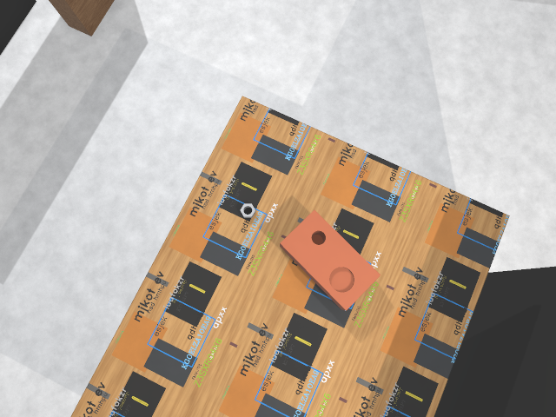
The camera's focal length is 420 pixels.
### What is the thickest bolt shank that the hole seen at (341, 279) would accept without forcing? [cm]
4 cm

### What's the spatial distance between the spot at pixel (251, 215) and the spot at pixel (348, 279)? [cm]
22 cm

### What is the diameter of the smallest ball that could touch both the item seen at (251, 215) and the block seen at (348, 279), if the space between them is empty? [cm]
8 cm

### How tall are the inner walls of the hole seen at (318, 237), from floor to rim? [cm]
5 cm

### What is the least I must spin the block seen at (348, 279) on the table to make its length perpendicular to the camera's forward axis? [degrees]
46°

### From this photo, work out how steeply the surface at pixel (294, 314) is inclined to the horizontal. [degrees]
0°

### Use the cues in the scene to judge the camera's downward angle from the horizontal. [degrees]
79°

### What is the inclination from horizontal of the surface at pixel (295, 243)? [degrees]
0°

